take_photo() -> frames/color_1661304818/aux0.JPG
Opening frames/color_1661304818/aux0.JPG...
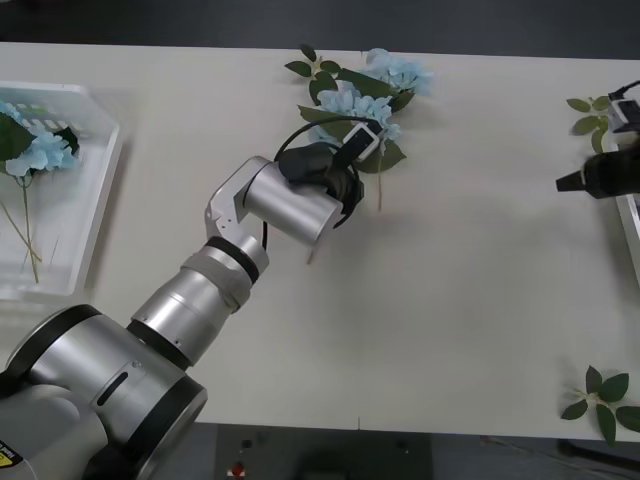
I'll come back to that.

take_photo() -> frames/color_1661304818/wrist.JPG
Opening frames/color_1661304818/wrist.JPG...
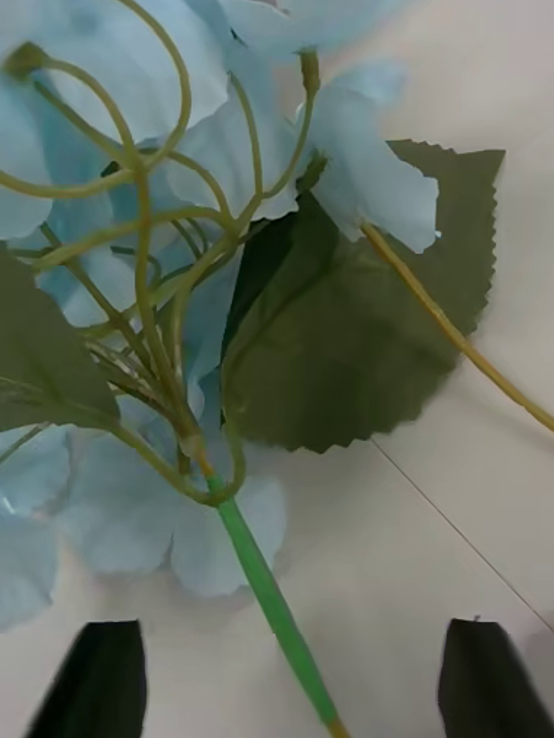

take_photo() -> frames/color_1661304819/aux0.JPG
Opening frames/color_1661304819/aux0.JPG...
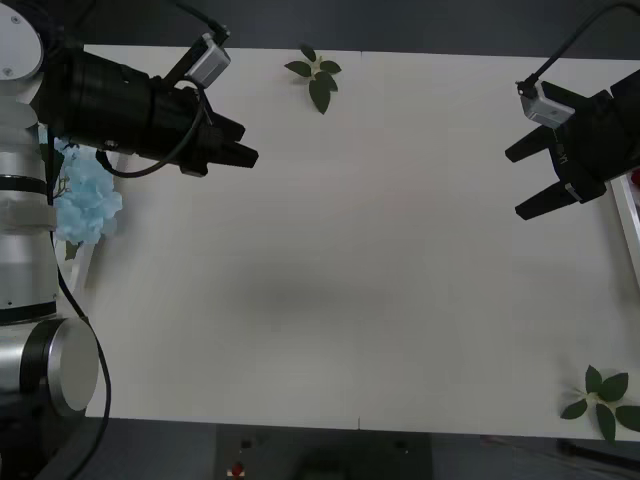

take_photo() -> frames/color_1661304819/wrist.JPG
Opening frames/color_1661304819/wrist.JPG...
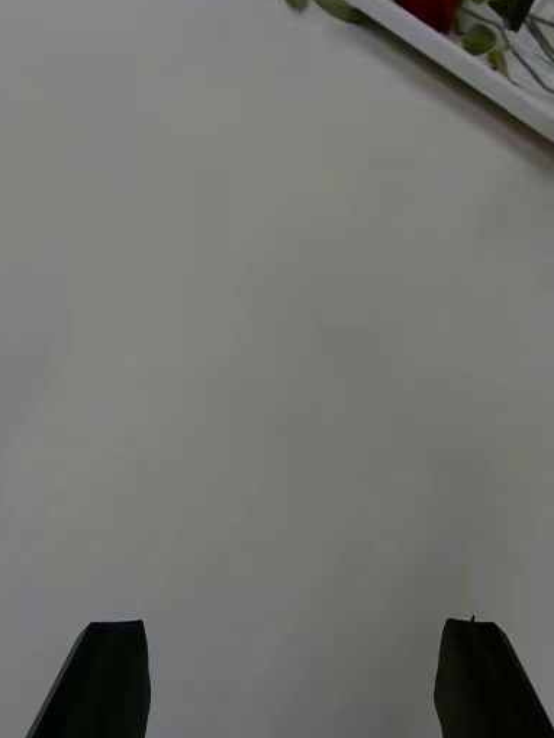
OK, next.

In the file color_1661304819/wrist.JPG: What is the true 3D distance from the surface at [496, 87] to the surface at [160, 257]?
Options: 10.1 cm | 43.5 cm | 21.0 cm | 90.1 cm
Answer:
43.5 cm
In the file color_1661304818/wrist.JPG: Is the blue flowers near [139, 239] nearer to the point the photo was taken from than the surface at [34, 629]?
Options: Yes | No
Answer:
Yes
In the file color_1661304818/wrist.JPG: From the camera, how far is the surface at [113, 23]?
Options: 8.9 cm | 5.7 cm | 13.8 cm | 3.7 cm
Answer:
8.9 cm
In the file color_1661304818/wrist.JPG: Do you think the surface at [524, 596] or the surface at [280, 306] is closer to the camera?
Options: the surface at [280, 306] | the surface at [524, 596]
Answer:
the surface at [524, 596]
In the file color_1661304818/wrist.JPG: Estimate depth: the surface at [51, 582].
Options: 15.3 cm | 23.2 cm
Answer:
15.3 cm
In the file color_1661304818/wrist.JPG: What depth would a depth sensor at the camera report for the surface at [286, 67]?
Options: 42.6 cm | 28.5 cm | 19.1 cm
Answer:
19.1 cm
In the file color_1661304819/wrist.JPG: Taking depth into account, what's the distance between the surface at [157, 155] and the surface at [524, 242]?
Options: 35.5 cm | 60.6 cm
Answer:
35.5 cm
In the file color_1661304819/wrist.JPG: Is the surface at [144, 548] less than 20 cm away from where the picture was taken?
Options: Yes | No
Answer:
No
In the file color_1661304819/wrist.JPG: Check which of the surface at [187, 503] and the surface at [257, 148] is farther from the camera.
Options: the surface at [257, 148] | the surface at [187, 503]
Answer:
the surface at [257, 148]
